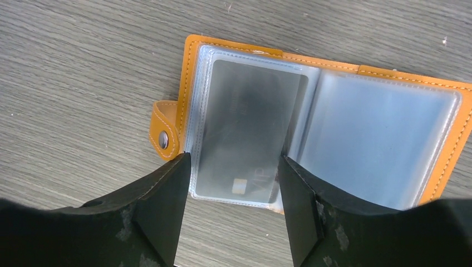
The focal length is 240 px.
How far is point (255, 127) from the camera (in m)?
0.151
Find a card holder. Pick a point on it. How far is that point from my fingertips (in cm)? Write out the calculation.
Where the fingertips would meet: at (232, 161), depth ≈ 14.9 cm
Card holder: at (368, 122), depth ≈ 14.4 cm
Ahead = object depth - fingertip depth = 14.4 - 14.9 = -0.5 cm
Right of the fingertips ≈ 8.2 cm
Down from the fingertips ≈ -2.4 cm
Total distance = √(ahead² + right² + down²) = √((-0.5)² + 8.2² + (-2.4)²) = 8.6 cm
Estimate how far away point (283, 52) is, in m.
0.141
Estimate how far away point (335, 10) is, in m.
0.134
